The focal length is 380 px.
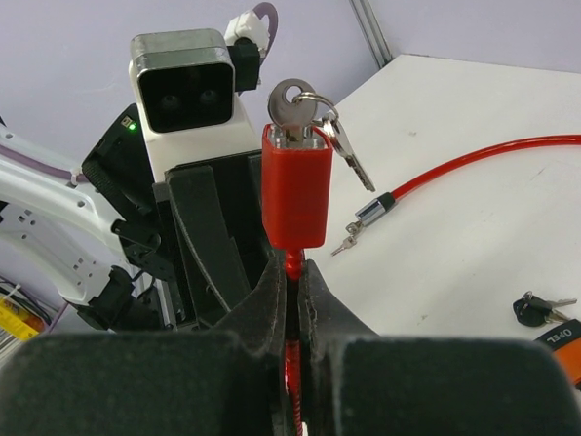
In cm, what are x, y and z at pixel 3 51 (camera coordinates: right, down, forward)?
(-51.0, -29.6, 67.9)

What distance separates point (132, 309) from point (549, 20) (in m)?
0.777

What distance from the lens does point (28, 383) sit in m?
0.032

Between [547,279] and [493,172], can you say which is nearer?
[547,279]

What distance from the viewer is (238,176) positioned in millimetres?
189

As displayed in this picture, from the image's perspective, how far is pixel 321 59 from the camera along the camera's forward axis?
908 mm

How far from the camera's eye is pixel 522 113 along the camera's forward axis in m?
0.563

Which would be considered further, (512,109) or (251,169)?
(512,109)

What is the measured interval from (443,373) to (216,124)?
0.176 metres

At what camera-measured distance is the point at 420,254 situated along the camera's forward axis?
1.599 ft

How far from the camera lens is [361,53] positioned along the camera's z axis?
940 mm

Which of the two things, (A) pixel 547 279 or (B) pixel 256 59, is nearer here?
(B) pixel 256 59

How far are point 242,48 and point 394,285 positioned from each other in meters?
0.373

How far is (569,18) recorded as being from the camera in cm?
51.4

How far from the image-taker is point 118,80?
76.6 centimetres

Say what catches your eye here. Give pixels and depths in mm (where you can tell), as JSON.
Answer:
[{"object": "red cable lock", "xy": [295, 184]}, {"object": "inserted key", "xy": [295, 104], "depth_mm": 106}]

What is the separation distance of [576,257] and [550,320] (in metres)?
0.081

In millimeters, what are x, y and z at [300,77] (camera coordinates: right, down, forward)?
(25, -335, 907)
